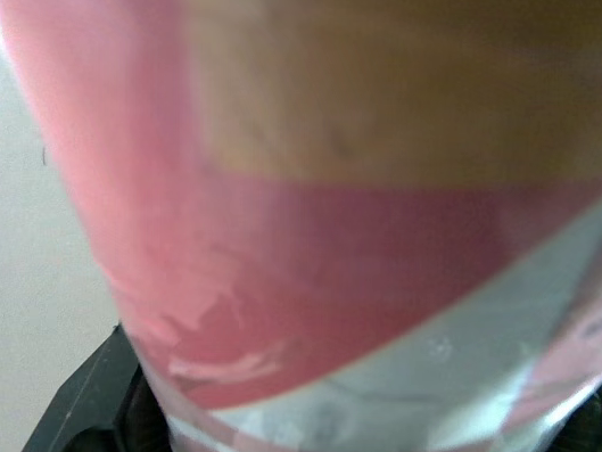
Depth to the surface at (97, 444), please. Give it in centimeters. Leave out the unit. 6.1
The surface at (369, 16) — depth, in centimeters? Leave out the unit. 5.4
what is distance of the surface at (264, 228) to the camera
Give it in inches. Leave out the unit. 2.1
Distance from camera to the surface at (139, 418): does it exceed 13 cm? nope
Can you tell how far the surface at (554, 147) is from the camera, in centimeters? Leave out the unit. 6.6
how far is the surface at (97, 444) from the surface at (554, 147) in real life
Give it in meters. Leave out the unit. 0.078
